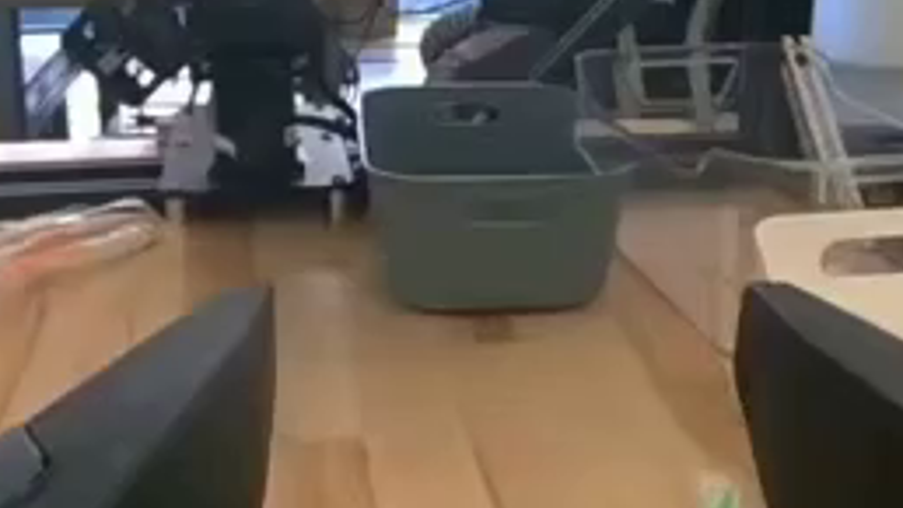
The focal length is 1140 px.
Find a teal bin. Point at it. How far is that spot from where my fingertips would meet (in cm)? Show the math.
Where the fingertips would meet: pixel (529, 314), depth ≈ 11.0 cm
Teal bin: pixel (491, 194), depth ≈ 57.7 cm
Forward = object depth − fingertip depth = 57.7 − 11.0 = 46.7 cm
Right of the fingertips ≈ 2.4 cm
Down from the fingertips ≈ 2.1 cm
Straight-line distance = √(forward² + right² + down²) = √(46.7² + 2.4² + 2.1²) = 46.8 cm
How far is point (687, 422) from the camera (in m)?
0.50
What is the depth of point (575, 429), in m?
0.49
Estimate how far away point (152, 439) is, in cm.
7.1
